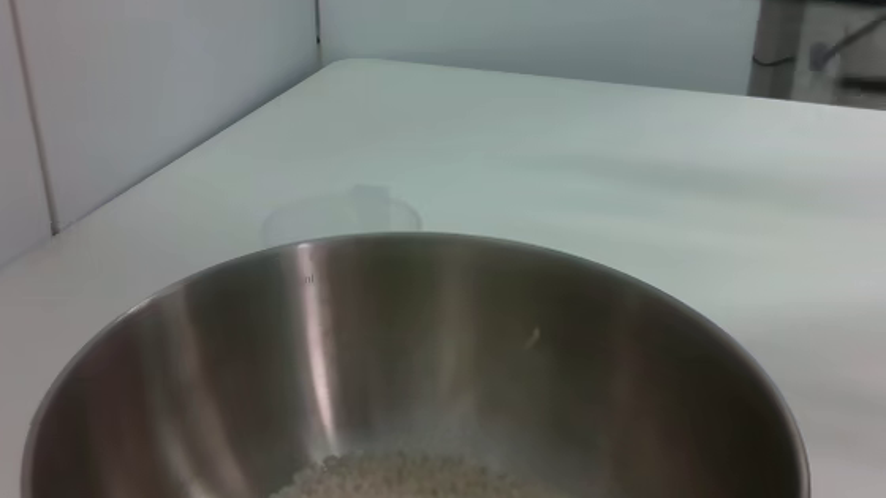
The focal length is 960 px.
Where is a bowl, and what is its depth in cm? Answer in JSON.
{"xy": [412, 324], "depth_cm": 39.6}
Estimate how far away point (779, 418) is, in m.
0.277
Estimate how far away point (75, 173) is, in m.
0.602
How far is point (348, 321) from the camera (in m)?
0.394
